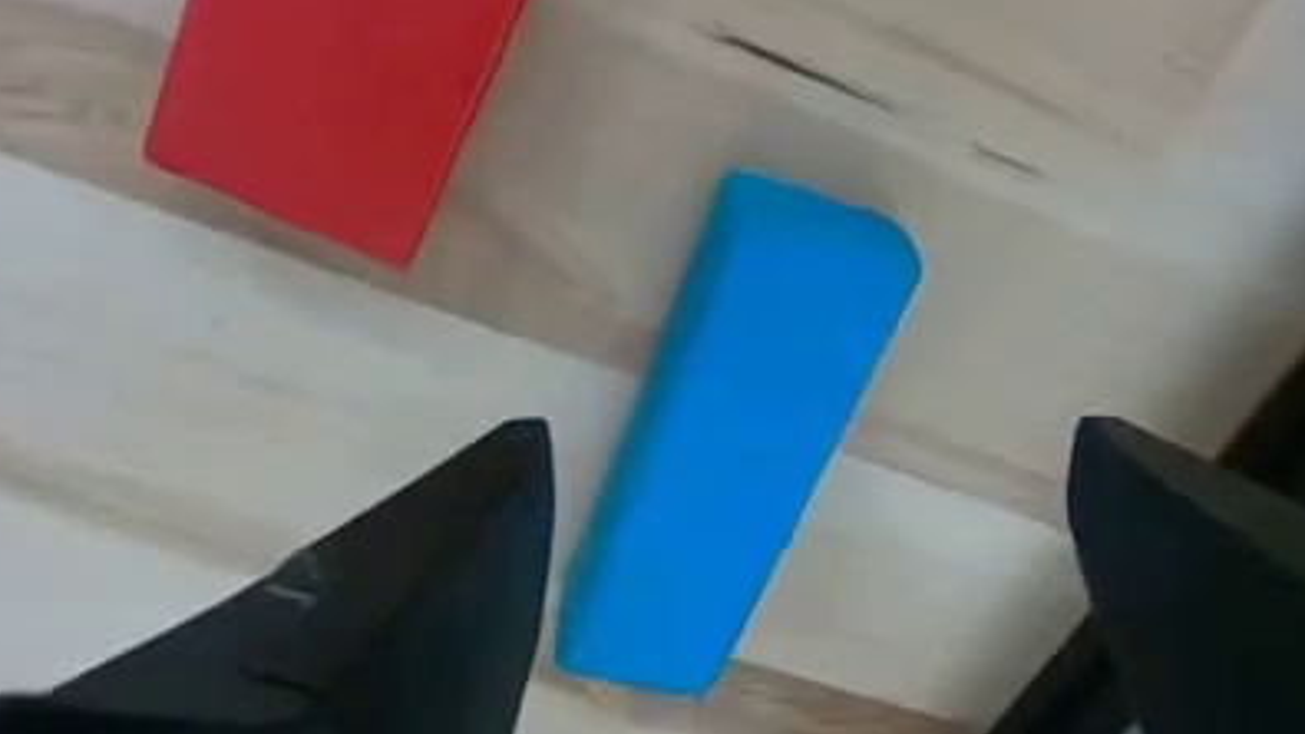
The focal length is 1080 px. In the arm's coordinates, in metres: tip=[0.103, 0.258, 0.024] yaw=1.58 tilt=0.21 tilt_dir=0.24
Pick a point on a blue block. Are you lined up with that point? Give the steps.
Blue block: at (801, 269)
Spot straight below the gripper: (816, 356)
Offset right in the image ≈ -0.002 m
Offset up in the image ≈ 0.011 m
Image right, in the arm's axes = (cos(yaw), sin(yaw)) = (cos(1.58), sin(1.58)) = (-0.009, 1.000)
Image up, in the arm's axes = (-sin(yaw), cos(yaw)) = (-1.000, -0.009)
Move = offset right · image right + offset up · image up = -0.002 · (-0.009, 1.000) + 0.011 · (-1.000, -0.009) = (-0.011, -0.002) m
Goal = tip + move = (0.103, 0.258) + (-0.011, -0.002) = (0.092, 0.256) m
Distance to move = √((-0.011)² + (-0.002)²) = 0.011 m
Lined up (within 0.02 m)? 0.011 < 0.02, so yes
